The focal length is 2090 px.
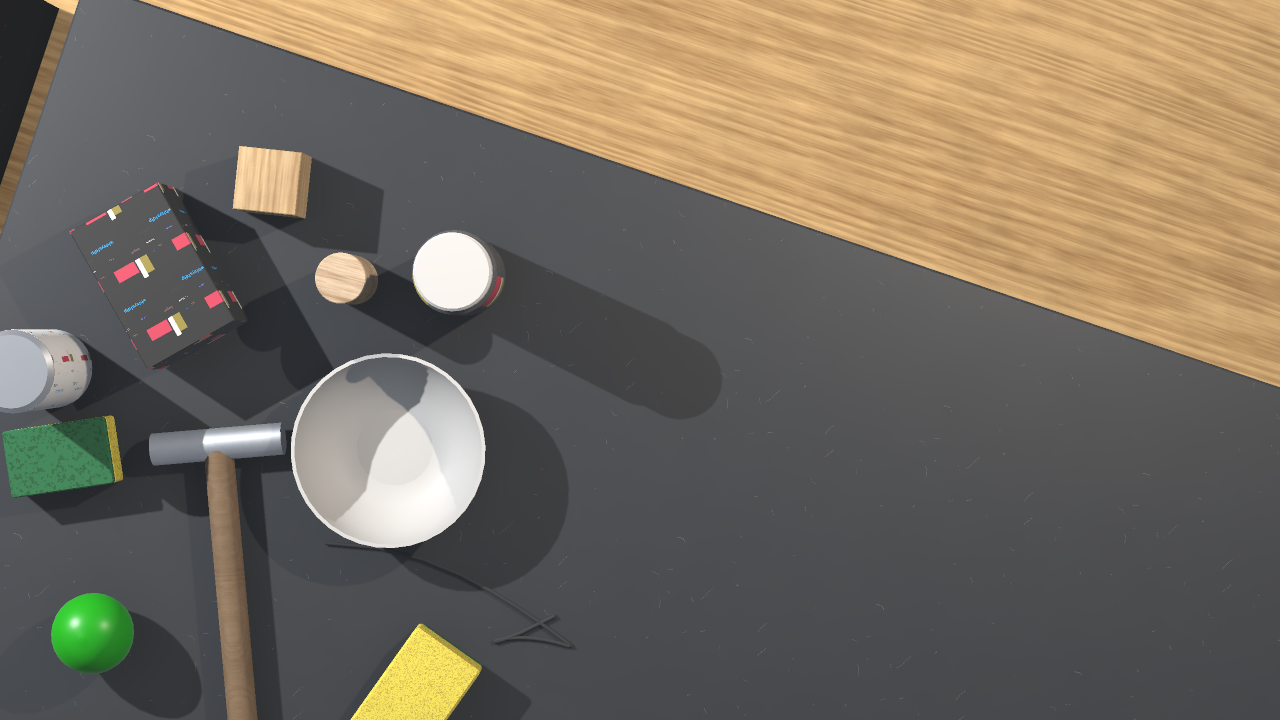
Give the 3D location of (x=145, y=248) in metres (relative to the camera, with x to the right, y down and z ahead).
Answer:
(-0.403, -0.091, 1.699)

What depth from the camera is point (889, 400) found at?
176.3 cm

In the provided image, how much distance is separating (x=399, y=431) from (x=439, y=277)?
0.605ft

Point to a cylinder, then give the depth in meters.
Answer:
[346,279], 1.685 meters

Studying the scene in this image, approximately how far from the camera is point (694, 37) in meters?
2.474

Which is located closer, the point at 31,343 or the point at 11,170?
the point at 31,343

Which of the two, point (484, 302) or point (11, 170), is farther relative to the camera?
point (11, 170)

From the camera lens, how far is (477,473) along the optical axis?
172.1 cm

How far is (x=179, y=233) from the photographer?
1698 mm

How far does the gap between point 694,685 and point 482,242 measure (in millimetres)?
423

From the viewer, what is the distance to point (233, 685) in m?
1.742

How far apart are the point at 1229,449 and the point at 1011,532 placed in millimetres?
197

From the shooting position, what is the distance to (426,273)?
1.632 metres

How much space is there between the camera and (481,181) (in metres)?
1.760

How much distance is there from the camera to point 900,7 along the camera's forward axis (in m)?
2.473

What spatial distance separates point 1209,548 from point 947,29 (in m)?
0.906

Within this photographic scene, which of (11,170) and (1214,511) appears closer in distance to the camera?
(1214,511)

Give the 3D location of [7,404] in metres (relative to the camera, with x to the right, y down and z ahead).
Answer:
(-0.498, 0.035, 1.642)

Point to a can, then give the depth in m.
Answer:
(41, 369), 1.642 m
